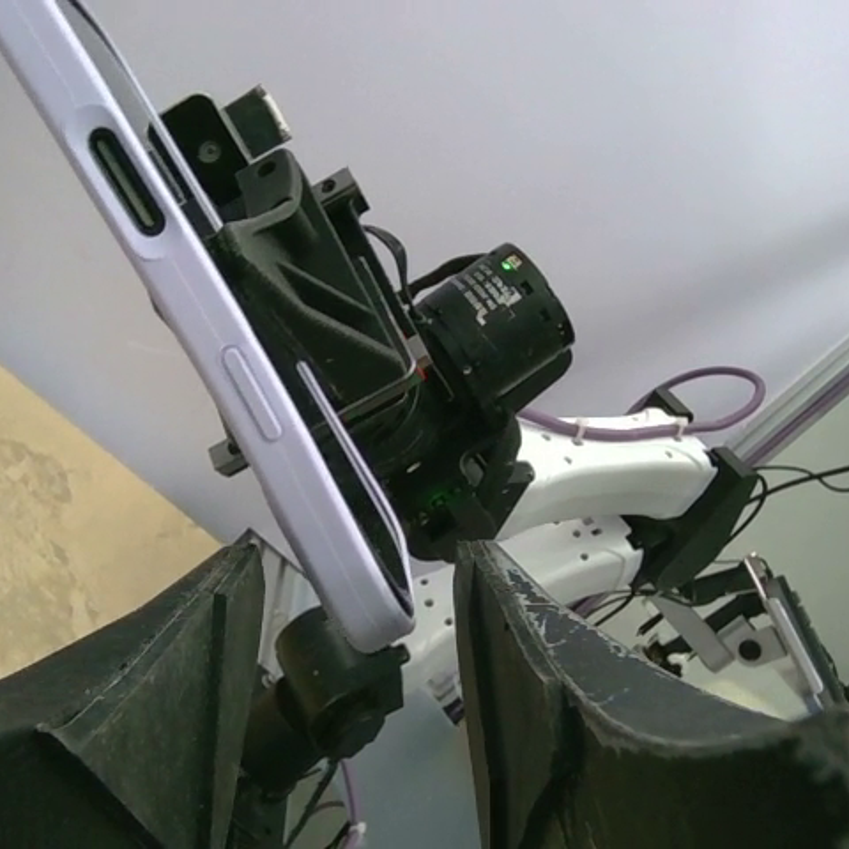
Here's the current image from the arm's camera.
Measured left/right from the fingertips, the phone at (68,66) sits five centimetres to the left.
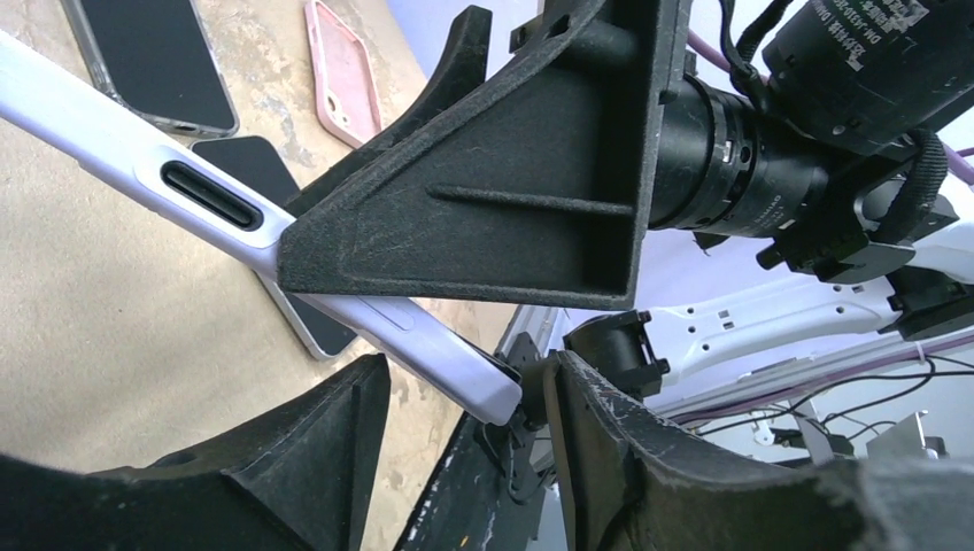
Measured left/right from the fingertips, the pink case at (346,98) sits thirteen centimetres to the left.
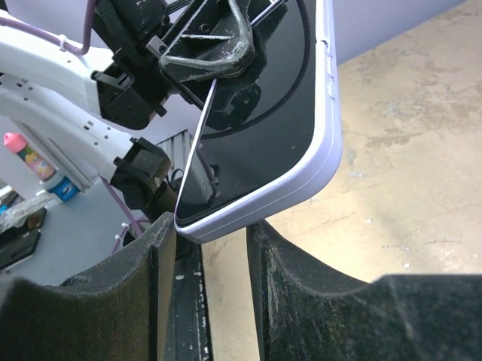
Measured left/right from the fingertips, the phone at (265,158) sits two centimetres to the right.
